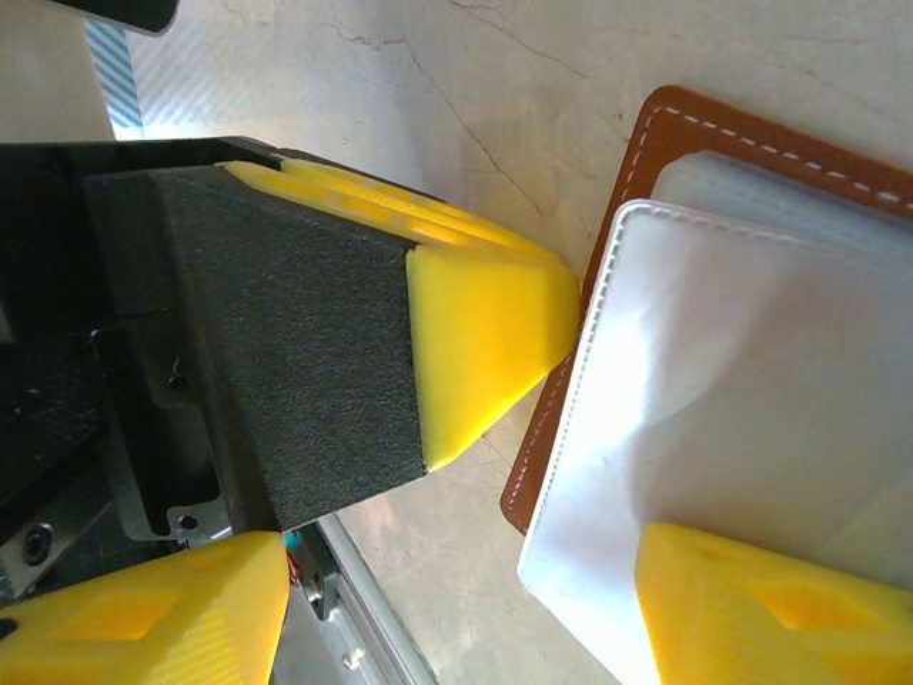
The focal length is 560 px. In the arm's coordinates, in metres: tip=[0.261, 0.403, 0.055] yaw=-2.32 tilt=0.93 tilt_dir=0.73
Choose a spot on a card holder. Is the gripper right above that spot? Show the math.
Card holder: at (671, 129)
Going straight down, the gripper lands at: (548, 505)
Offset right in the picture: about 0.006 m
Offset up in the picture: about 0.066 m
Picture right, in the arm's axes = (cos(yaw), sin(yaw)) = (cos(-2.32), sin(-2.32)) = (-0.681, -0.732)
Picture up, in the arm's axes = (-sin(yaw), cos(yaw)) = (0.732, -0.681)
Move = offset right * picture right + offset up * picture up = 0.006 * (-0.681, -0.732) + 0.066 * (0.732, -0.681) = (0.044, -0.049) m
Goal = tip + move = (0.261, 0.403) + (0.044, -0.049) = (0.305, 0.354) m
Length of the move = sqrt(0.044^2 + (-0.049)^2) = 0.066 m
Lined up (within 0.02 m)? 0.066 >= 0.02, so no
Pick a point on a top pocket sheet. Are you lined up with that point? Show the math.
Top pocket sheet: at (713, 386)
Going straight down, the gripper lands at: (548, 505)
Offset right in the picture: about 0.025 m
Offset up in the picture: about 0.032 m
Picture right, in the arm's axes = (cos(yaw), sin(yaw)) = (cos(-2.32), sin(-2.32)) = (-0.681, -0.732)
Picture up, in the arm's axes = (-sin(yaw), cos(yaw)) = (0.732, -0.681)
Move = offset right * picture right + offset up * picture up = 0.025 * (-0.681, -0.732) + 0.032 * (0.732, -0.681) = (0.006, -0.040) m
Goal = tip + move = (0.261, 0.403) + (0.006, -0.040) = (0.267, 0.363) m
Length of the move = sqrt(0.006^2 + (-0.040)^2) = 0.040 m
Lined up (within 0.02 m)? 0.040 >= 0.02, so no
